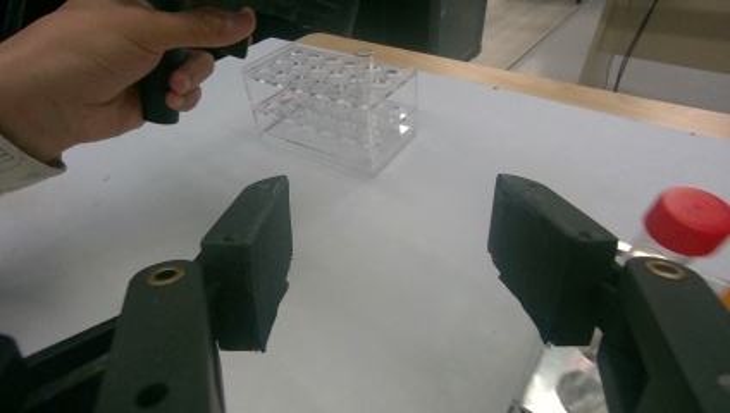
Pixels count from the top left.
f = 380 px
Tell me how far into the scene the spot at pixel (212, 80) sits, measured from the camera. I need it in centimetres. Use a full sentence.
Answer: The z-distance from the camera to the spot at pixel (212, 80) is 53.1cm.
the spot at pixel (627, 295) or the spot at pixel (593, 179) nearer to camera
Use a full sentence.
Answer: Between the spot at pixel (593, 179) and the spot at pixel (627, 295), the nearer to the camera turns out to be the spot at pixel (627, 295).
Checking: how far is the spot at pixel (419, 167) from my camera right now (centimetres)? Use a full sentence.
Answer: The depth of the spot at pixel (419, 167) is 35.4cm.
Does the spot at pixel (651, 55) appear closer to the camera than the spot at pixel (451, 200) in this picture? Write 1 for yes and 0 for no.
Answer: 0
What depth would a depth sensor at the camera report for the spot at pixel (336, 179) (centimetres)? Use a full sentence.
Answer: The range from the camera to the spot at pixel (336, 179) is 34.9cm.
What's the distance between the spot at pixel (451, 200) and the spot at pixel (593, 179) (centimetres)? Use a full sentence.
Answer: The spot at pixel (593, 179) lies at a distance from the spot at pixel (451, 200) of about 12.7cm.
